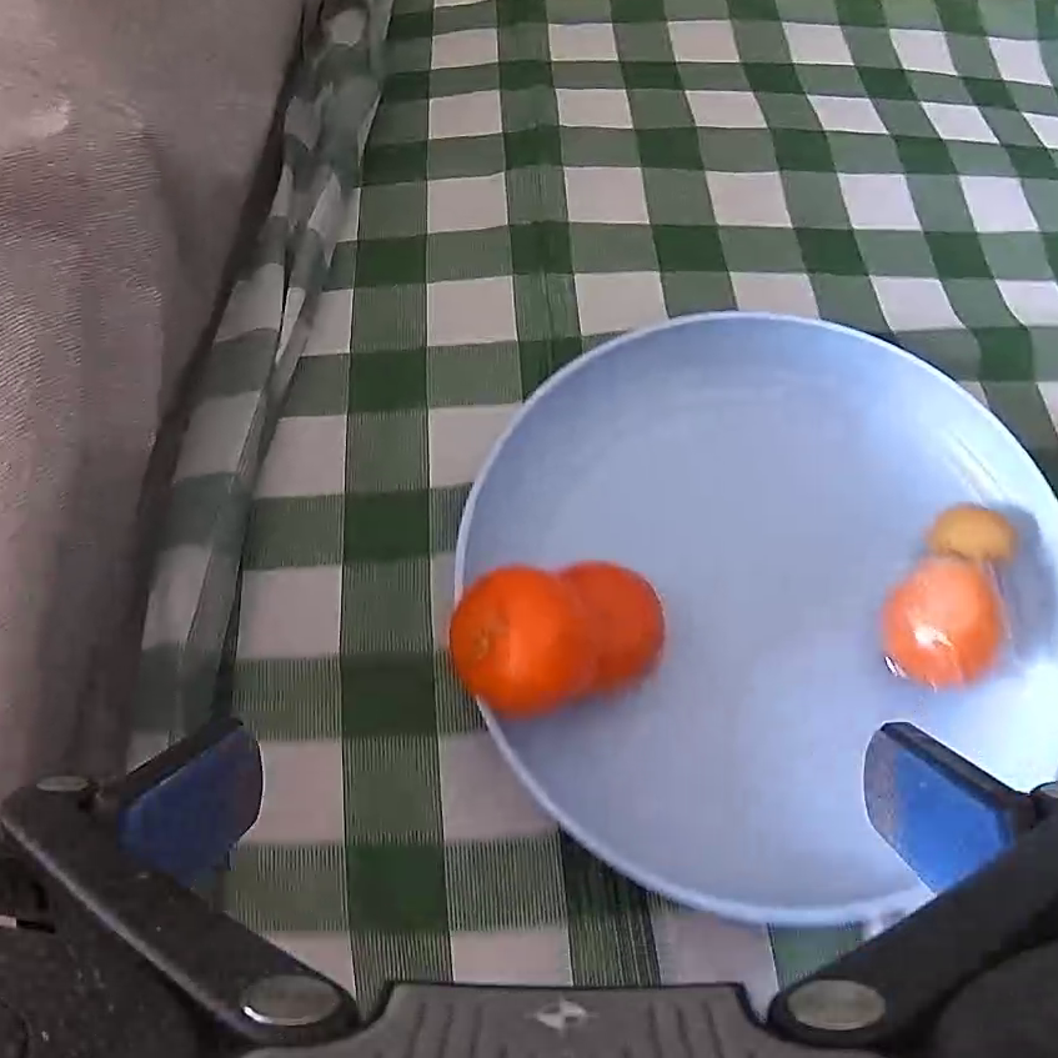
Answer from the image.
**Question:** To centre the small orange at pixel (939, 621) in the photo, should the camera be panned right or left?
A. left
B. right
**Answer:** B

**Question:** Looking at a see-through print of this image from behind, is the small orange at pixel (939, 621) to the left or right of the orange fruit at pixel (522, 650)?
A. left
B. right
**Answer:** A

